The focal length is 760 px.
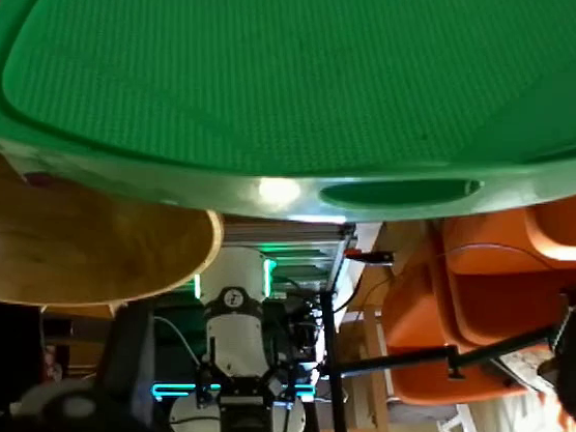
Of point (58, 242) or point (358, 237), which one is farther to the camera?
point (358, 237)

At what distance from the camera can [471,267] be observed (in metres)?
2.457

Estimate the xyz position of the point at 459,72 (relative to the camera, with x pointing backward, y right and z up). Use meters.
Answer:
(-0.297, 0.063, 0.054)

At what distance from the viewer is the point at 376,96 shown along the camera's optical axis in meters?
0.287

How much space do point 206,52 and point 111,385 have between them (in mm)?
195

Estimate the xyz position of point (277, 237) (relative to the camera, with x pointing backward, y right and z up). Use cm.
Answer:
(-145.8, -2.3, -4.2)

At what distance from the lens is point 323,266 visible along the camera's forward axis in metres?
1.603

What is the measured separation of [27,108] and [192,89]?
0.061 meters

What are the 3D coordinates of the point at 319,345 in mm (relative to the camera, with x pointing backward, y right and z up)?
(-1801, 72, -307)

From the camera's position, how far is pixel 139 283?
2.036 feet

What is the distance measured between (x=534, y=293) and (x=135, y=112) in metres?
2.323

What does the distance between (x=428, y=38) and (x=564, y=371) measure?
0.178 metres

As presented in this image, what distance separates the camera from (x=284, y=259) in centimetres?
156.1

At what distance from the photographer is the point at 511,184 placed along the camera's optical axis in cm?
22.4

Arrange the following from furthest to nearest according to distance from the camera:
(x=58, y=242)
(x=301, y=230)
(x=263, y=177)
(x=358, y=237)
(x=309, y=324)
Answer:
(x=309, y=324) > (x=358, y=237) > (x=301, y=230) > (x=58, y=242) > (x=263, y=177)

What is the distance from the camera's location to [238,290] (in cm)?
158.3

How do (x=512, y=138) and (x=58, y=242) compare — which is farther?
(x=58, y=242)

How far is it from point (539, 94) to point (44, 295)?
1.505 feet

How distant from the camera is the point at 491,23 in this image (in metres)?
0.315

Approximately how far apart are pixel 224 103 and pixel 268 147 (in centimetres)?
2.8

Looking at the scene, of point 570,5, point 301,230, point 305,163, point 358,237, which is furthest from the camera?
point 358,237

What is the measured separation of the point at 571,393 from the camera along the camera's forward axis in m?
0.159

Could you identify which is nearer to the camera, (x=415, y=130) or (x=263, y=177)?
(x=263, y=177)
